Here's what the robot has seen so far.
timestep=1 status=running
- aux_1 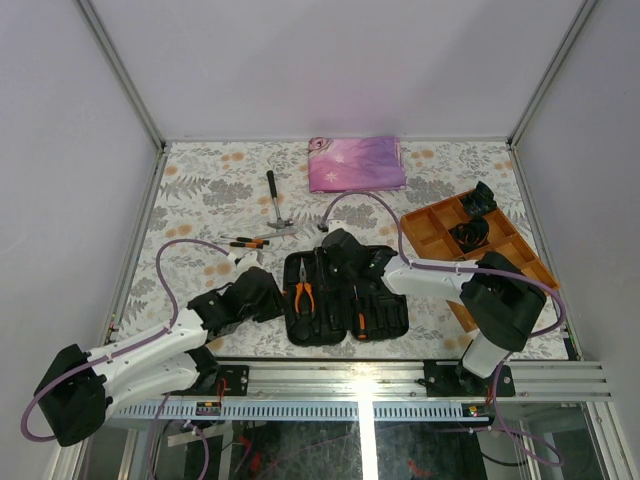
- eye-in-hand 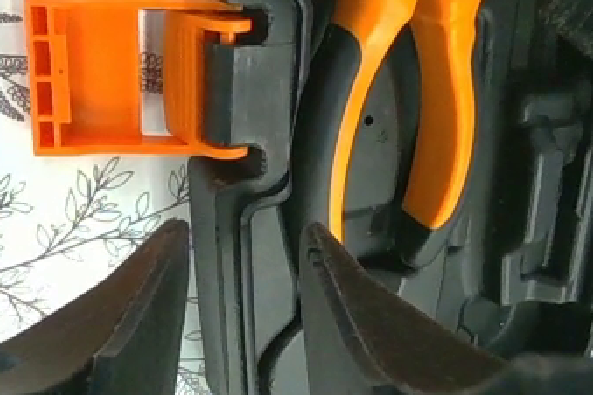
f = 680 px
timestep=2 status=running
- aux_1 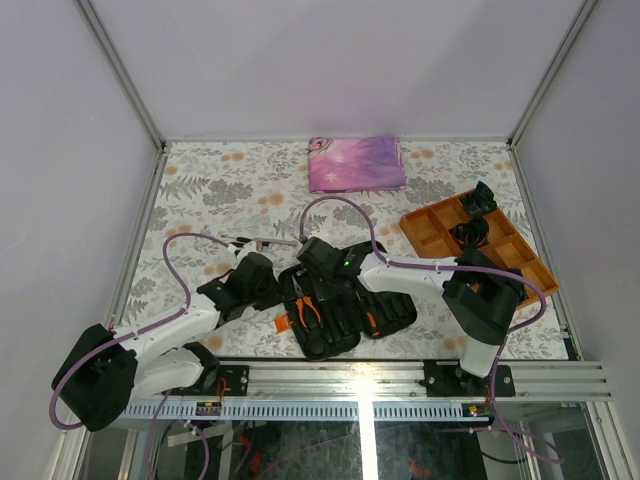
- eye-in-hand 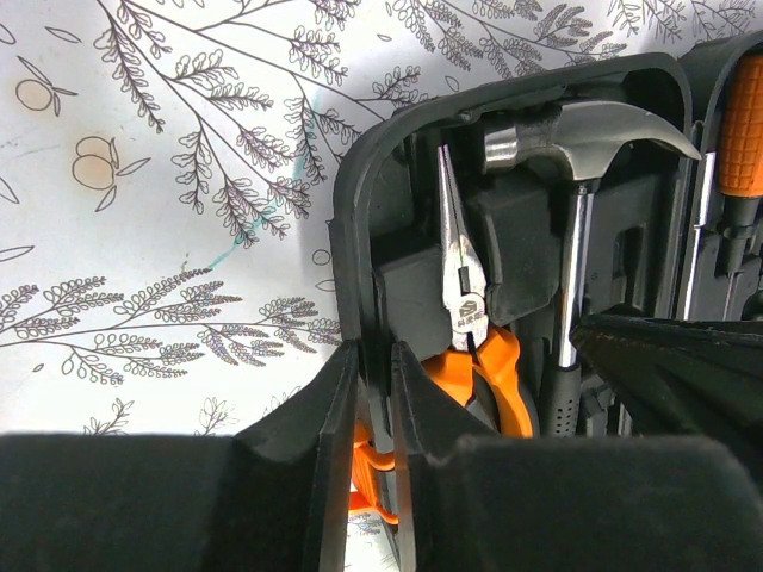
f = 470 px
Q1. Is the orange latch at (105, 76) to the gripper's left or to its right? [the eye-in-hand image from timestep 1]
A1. left

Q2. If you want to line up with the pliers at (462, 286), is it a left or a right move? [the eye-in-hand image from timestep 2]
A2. right

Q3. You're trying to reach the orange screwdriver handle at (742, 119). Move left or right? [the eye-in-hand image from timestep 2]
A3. right

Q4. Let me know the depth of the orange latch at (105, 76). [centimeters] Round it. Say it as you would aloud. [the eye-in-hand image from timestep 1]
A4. sixteen centimetres

